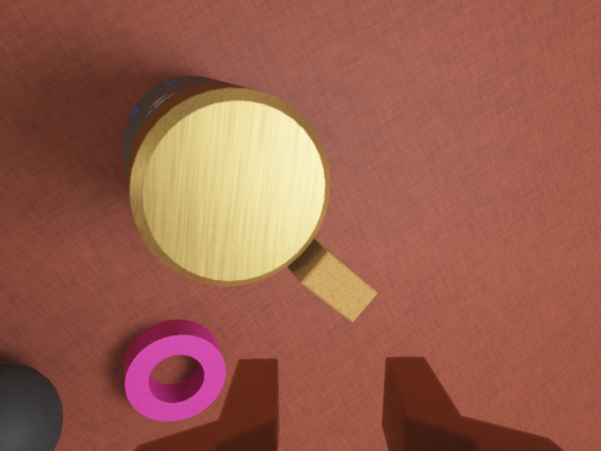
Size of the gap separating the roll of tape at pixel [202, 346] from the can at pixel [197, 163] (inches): 2.7
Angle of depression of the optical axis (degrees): 64
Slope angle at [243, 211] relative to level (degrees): 0
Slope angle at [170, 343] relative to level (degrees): 0
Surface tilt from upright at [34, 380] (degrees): 0
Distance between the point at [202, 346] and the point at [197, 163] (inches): 6.1
